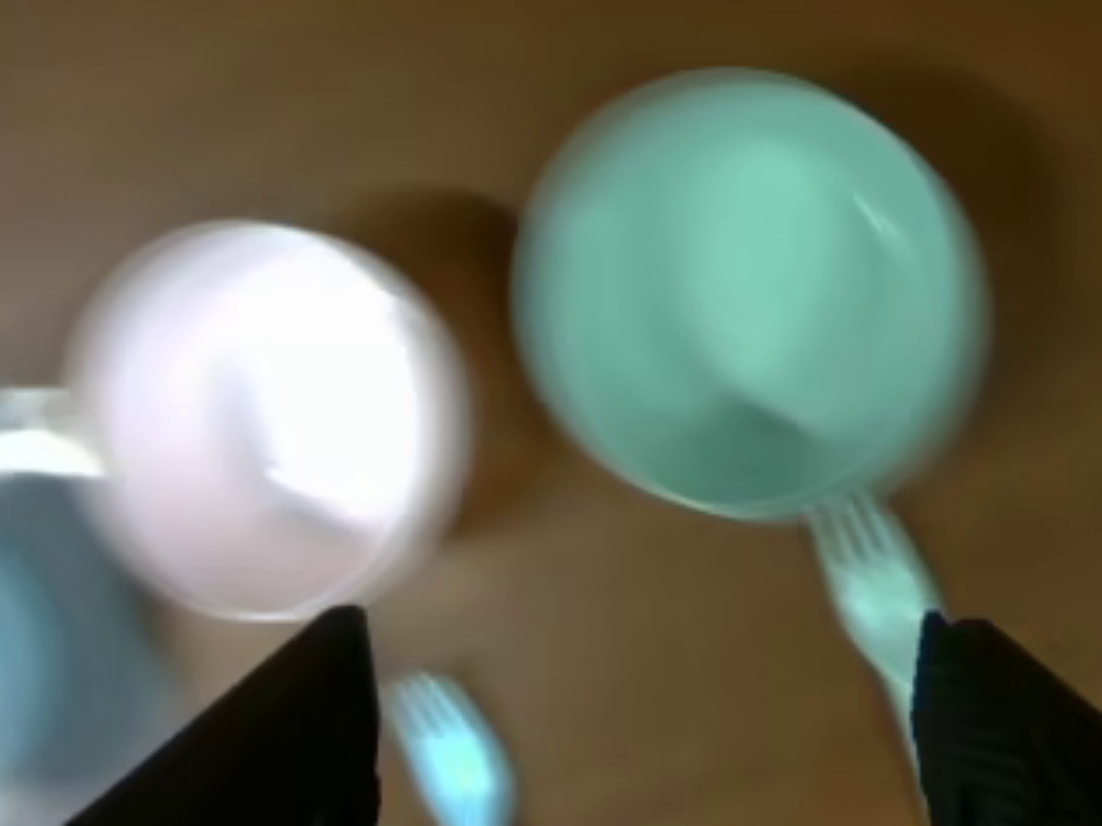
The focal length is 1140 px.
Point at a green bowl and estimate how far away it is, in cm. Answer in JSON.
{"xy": [750, 313], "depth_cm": 36.4}
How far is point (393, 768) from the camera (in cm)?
37.8
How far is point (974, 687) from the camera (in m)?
0.08
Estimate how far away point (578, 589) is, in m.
0.37
